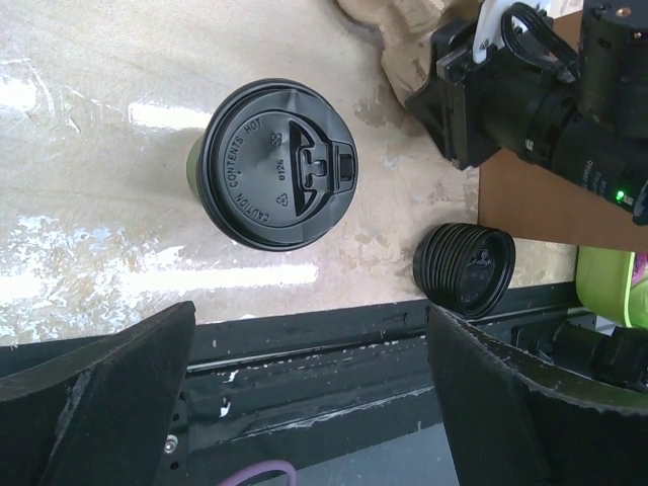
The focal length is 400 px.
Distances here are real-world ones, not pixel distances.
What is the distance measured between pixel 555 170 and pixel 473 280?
7.30 inches

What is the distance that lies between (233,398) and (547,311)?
453 mm

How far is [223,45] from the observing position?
0.951 ft

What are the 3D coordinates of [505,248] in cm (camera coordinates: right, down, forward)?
(17.8, 0.2, 39.9)

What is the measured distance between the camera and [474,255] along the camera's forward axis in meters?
0.377

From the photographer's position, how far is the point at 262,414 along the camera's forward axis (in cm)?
34.5

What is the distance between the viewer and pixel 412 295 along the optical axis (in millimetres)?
422

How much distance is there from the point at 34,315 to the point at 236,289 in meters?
0.135

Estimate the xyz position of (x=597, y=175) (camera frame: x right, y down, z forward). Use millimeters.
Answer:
(143, -38, 208)

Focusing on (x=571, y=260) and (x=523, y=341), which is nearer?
(x=523, y=341)

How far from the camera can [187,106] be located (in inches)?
11.16

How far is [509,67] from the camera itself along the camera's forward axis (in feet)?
0.789

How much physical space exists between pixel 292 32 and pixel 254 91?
15.6 cm

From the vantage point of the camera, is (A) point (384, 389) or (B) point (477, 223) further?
(B) point (477, 223)

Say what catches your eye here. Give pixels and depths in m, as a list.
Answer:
- black lid (275, 162): 0.201 m

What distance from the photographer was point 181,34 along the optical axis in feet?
0.901

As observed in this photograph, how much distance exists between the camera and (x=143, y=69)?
0.266 metres

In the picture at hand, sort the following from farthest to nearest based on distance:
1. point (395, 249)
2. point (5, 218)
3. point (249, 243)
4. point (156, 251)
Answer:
point (395, 249) > point (156, 251) > point (5, 218) > point (249, 243)
